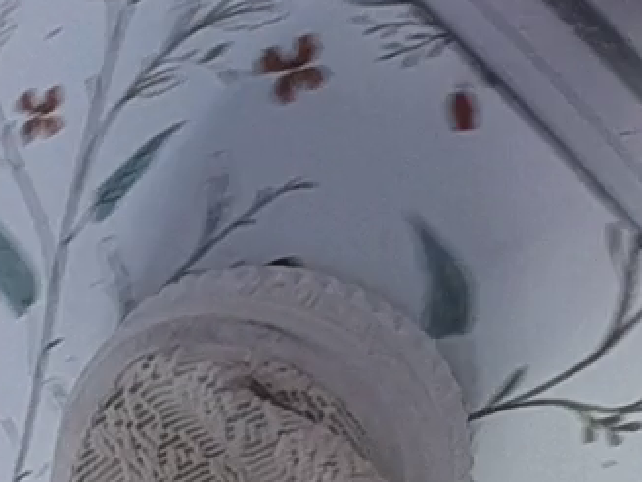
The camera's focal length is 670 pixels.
Estimate the camera's range to point (404, 259). (Unit: cm) Reply in plain English. That's 13.5 cm.
how far away is point (20, 144) from the camera in this shot
(Unit: cm) Reply in plain English. About 15.0 cm.
Who's closer to the camera, point (596, 216) or point (71, 337)? Reply in plain English. I'd say point (596, 216).
Estimate the true distance between point (404, 259) and point (504, 408). (Unit: cm) Reply in plain English. About 3.8 cm apart.
From the camera, how far is point (179, 396), in cm? Reply in plain English. It's about 11.2 cm away.
Please compare point (504, 408) and point (139, 459) and say which is nearer to the camera. Reply in plain English. Point (139, 459) is the nearer one.
